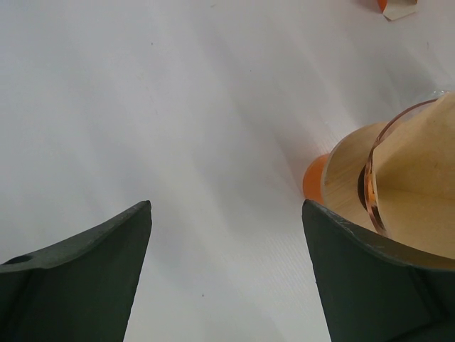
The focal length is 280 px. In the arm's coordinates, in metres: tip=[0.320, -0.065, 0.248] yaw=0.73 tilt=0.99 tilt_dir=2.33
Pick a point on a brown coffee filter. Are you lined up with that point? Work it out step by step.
Brown coffee filter: at (414, 159)
Going straight down, the gripper lands at: (236, 205)
Gap right in the picture ≈ 0.147 m
Gap up in the picture ≈ 0.035 m
Picture right, in the arm's axes = (cos(yaw), sin(yaw)) = (cos(0.73), sin(0.73)) = (0.745, 0.667)
Picture up, in the arm's axes = (-sin(yaw), cos(yaw)) = (-0.667, 0.745)
Move = gap right · picture right + gap up · picture up = 0.147 · (0.745, 0.667) + 0.035 · (-0.667, 0.745) = (0.086, 0.124) m
Goal = tip + move = (0.320, -0.065) + (0.086, 0.124) = (0.406, 0.059) m
Distance to move = √(0.086² + 0.124²) = 0.151 m
Lined up (within 0.02 m)? 0.151 ≥ 0.02, so no
